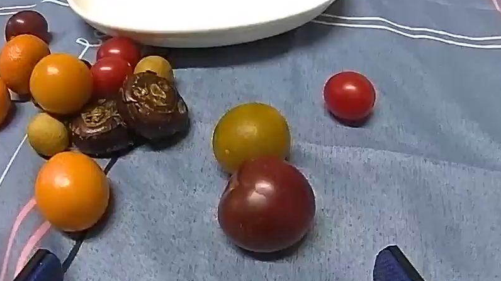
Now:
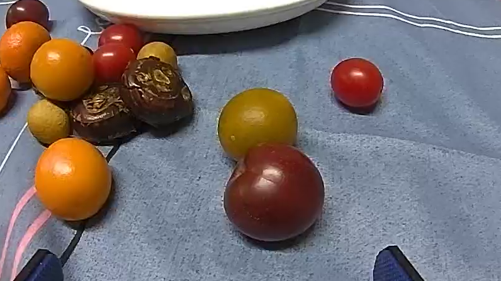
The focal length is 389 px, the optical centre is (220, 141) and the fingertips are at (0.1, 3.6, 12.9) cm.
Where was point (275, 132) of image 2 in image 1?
[267, 146]
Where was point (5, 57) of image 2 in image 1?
[5, 70]
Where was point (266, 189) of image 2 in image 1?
[258, 202]
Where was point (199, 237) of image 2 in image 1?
[195, 248]
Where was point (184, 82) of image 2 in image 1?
[180, 96]
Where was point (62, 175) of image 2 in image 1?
[62, 187]
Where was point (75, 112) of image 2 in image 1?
[74, 126]
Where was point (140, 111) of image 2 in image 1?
[137, 125]
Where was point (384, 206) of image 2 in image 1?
[375, 217]
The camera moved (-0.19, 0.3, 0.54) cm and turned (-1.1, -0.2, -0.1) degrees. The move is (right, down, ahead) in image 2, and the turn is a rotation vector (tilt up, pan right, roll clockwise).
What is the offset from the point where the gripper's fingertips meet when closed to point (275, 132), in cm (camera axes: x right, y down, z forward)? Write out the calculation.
In image 1: (267, 146)
Lens distortion: small
With the camera's turn undone = (267, 146) rotated by (1.1, 0.2, 0.1) degrees = (268, 139)
Shift in x = 268 − 275 = -7 px, too small to triangulate
Estimated depth ≈ 17.4 cm
Right of the camera = (x − centre x) × depth / focal length = (275 − 220) × 17.4 / 389 = 2.5 cm
Down from the camera = (y − centre y) × depth / focal length = (132 − 141) × 17.4 / 389 = -0.4 cm
From the fingertips = (right, down, depth) − fingertips = (2.5, -0.4, 17.4) − (0.1, 3.6, 12.9) = (2.4, -4.0, 4.5) cm
Between the fingers? no
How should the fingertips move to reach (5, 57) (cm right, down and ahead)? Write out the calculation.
In image 1: (5, 70)
Lens distortion: too large to triangulate
Estimated depth ≈ 23.7 cm
Right of the camera ≈ -15.0 cm
Down from the camera ≈ -5.9 cm
From the fingertips = (right, down, depth) − fingertips = (-15.0, -5.9, 23.7) − (0.1, 3.6, 12.9) = (-15.1, -9.5, 10.8) cm
Between the fingers? no
